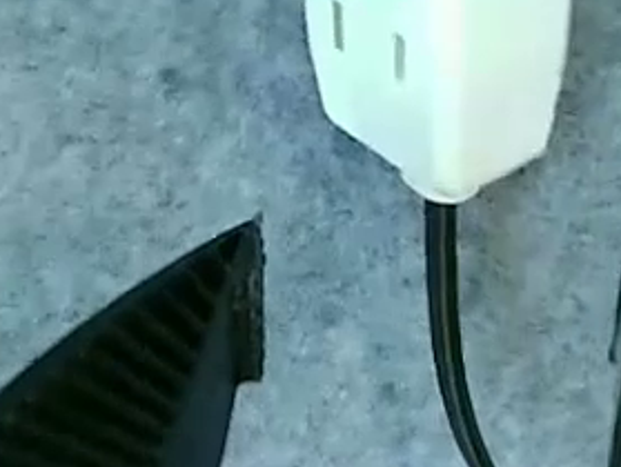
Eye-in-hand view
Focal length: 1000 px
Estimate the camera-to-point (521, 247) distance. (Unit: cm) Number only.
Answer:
16.5
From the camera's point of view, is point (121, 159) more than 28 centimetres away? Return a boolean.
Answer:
False
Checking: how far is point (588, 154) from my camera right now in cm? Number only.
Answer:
15.6
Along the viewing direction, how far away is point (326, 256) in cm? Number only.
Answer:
16.2
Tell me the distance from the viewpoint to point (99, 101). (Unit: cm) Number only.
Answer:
14.3
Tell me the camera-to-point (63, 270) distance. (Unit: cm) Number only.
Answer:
15.9
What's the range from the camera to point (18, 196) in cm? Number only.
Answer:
15.1
